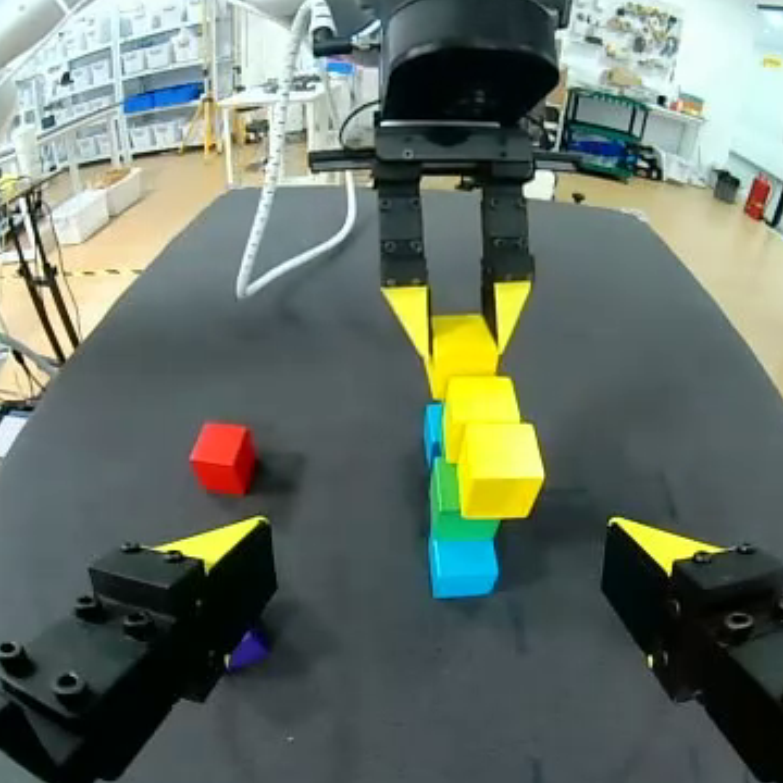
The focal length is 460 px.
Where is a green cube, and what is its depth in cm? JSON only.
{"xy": [449, 527], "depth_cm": 20.4}
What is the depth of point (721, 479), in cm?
29.0
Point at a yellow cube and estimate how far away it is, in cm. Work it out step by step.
Position in the image: (501, 457)
Endpoints: (500, 425), (500, 518)
Apparent size = 518 - 425 = 93 px
Actual size ≈ 3.9 cm
Depth = focal length × actual size / apparent size = 460 × 3.9 / 93 = 19.3 cm
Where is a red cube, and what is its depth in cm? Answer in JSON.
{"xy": [220, 457], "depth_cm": 23.3}
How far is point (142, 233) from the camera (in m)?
2.188
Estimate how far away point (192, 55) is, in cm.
301.1
